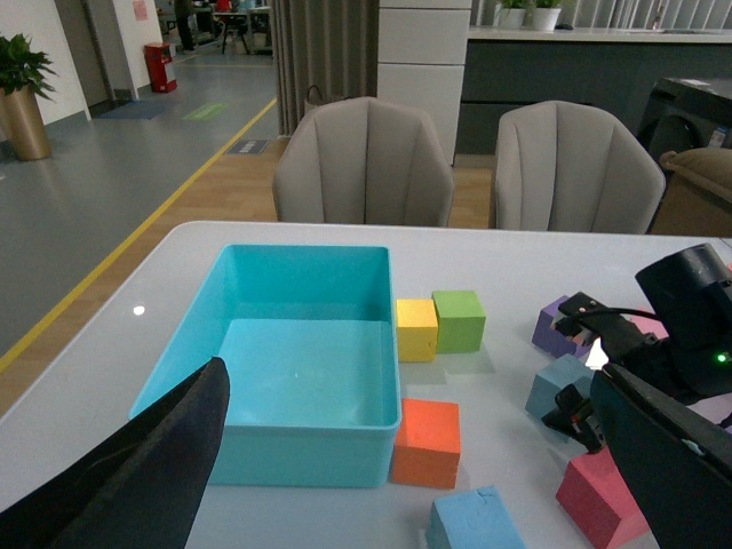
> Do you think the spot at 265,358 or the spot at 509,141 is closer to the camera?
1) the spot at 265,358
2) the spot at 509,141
1
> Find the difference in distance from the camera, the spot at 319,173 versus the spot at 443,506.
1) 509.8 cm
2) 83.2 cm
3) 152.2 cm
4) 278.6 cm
2
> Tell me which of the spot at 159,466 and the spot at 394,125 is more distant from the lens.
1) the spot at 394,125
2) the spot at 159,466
1
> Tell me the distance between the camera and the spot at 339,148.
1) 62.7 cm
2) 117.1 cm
2
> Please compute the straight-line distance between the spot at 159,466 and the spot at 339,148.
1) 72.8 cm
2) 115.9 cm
2
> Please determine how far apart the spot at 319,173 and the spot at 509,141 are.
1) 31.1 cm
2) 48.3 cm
2
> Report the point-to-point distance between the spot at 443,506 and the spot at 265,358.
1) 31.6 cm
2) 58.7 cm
1
